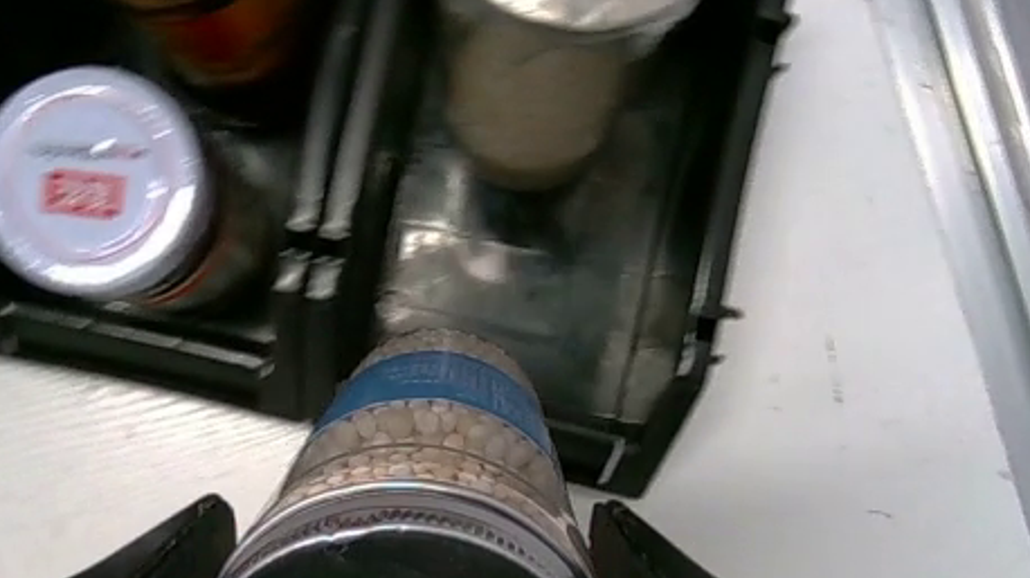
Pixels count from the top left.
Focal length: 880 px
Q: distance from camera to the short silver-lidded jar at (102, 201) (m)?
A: 0.238 meters
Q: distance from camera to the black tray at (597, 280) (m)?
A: 0.331 meters
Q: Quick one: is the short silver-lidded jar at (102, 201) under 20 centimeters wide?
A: yes
